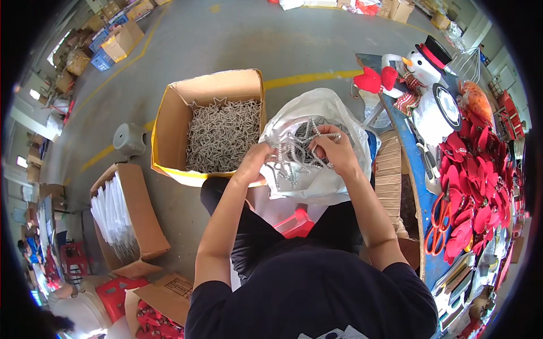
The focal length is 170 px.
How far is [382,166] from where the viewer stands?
721 millimetres

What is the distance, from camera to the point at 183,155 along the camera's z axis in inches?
37.72

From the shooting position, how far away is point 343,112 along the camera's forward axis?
17.65 inches

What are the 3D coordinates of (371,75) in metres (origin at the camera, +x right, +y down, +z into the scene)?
(0.302, -0.285, 0.392)

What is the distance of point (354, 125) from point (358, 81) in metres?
0.146

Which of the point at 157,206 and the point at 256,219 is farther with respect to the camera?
the point at 157,206

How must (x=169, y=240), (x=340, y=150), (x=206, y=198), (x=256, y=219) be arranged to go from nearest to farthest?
(x=340, y=150)
(x=256, y=219)
(x=206, y=198)
(x=169, y=240)

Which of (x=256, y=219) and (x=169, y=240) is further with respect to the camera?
(x=169, y=240)

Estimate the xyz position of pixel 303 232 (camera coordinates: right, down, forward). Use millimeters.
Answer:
(123, 220, 600)

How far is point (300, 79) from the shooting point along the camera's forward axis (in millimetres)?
1118

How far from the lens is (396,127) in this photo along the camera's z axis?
15.98 inches

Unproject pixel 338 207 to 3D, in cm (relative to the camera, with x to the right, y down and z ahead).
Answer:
(25.3, 13.1, 59.5)

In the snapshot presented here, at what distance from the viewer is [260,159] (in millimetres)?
381

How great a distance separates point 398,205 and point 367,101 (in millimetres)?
829

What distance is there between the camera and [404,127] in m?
0.403

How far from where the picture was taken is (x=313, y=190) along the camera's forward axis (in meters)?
0.546

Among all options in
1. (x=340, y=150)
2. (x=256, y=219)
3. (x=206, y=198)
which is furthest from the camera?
(x=206, y=198)

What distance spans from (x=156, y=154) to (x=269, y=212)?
0.722m

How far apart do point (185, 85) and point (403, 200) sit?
1.434m

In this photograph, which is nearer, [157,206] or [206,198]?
[206,198]

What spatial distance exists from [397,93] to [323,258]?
525mm

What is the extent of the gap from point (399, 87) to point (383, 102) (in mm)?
135

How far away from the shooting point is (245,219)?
55.1 centimetres
